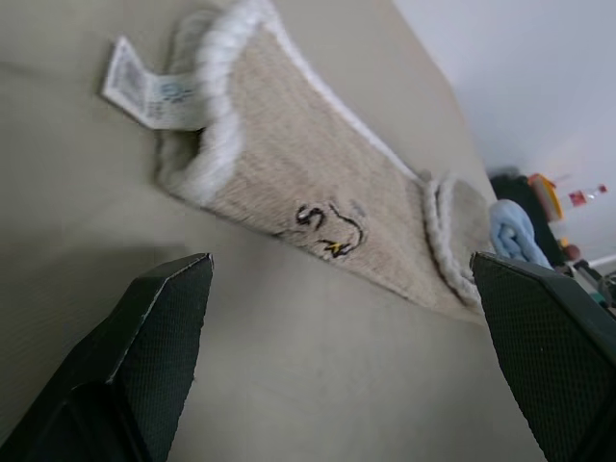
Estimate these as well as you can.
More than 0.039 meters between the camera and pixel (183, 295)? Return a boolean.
true
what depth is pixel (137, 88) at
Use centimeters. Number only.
11.5
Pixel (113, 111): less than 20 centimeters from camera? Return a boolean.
true
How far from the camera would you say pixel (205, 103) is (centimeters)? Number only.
11.9
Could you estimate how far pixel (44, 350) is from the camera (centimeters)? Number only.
7.3
